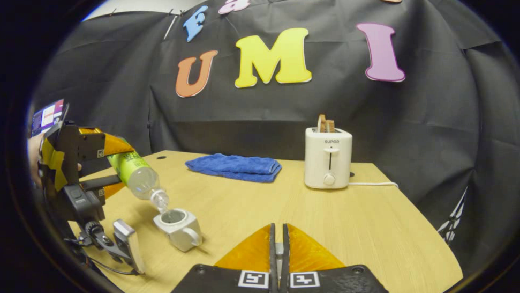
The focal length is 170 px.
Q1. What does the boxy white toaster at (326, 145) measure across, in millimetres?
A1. about 118 millimetres

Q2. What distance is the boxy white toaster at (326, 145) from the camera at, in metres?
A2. about 0.399 metres

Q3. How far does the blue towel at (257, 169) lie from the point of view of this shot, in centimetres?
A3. about 52.6 centimetres

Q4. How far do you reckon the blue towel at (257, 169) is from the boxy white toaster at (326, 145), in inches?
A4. about 9.4 inches

